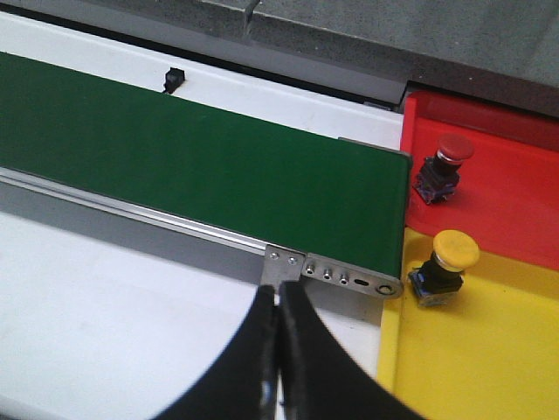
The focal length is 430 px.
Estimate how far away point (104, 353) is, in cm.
34.5
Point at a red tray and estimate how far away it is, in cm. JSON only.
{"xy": [503, 205], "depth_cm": 49.8}
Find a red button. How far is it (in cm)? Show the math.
Position in the image: (455, 146)
Opposite edges: (438, 147), (472, 147)
Size in the image = 472 - 438 = 34 px
Actual size ~ 3.5 cm
Distance = focal length * actual size / size in the image = 430 * 3.5 / 34 = 44.3 cm
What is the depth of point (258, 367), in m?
0.07
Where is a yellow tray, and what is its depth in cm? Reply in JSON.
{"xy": [478, 356], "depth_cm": 37.4}
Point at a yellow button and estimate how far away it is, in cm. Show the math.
Position in the image: (457, 249)
Opposite edges: (447, 230), (465, 268)
Size in the image = sqrt((465 - 447)**2 + (268 - 230)**2) = 42 px
Actual size ~ 3.5 cm
Distance = focal length * actual size / size in the image = 430 * 3.5 / 42 = 35.8 cm
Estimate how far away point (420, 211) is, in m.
0.48
